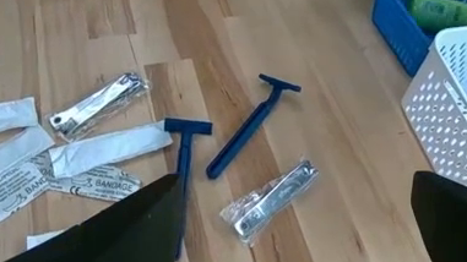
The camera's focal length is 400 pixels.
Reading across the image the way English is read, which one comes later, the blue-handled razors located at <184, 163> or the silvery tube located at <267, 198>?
The silvery tube
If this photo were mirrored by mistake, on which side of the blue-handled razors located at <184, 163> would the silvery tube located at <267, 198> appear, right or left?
Left
